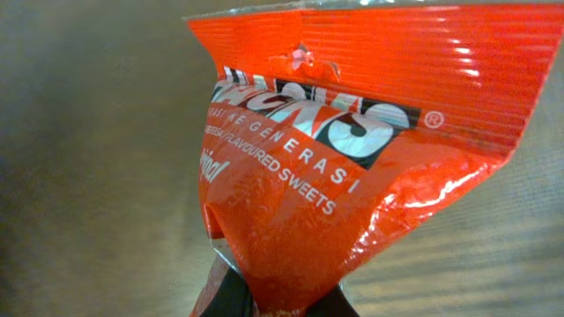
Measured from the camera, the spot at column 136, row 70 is 21.3 centimeters away.
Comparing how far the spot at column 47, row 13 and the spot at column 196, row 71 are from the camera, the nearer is the spot at column 196, row 71.
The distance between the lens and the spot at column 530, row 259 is 12.9 centimeters.
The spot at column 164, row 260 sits 21.3 centimeters from the camera.
